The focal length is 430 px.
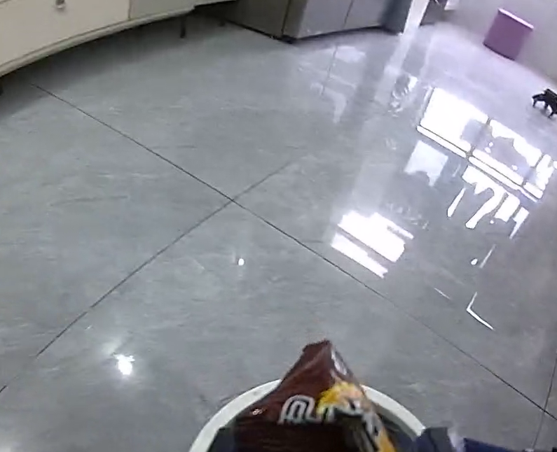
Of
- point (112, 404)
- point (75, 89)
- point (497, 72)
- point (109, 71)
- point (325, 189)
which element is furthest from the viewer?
point (497, 72)

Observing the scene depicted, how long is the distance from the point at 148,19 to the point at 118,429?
4.761ft

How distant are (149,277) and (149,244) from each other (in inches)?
3.30

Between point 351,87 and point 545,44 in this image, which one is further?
point 545,44

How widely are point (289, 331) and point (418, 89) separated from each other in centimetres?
140.9

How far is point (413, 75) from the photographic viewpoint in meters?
1.870

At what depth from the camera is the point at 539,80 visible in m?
2.792

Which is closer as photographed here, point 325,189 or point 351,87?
point 325,189

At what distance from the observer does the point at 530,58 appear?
3035 millimetres

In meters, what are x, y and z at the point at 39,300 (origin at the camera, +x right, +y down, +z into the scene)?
(-0.434, 0.109, 0.684)

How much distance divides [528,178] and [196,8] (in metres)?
1.666

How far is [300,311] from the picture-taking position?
0.761 metres

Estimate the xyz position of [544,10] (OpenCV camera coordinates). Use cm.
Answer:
(205.4, -195.9, 276.5)

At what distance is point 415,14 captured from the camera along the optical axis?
2371 millimetres

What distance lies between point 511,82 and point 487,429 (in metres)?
2.444

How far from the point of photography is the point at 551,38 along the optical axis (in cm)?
284.1

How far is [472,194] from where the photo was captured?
1187 millimetres

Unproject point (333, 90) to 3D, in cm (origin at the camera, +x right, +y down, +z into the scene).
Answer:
(18.3, -49.9, 150.5)

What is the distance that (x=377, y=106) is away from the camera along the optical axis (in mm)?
1494

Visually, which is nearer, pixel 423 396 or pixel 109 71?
pixel 423 396

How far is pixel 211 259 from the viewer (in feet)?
2.685

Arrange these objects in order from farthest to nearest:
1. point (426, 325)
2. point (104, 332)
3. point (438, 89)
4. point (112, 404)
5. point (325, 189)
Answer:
1. point (438, 89)
2. point (325, 189)
3. point (426, 325)
4. point (104, 332)
5. point (112, 404)

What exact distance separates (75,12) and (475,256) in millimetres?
1420
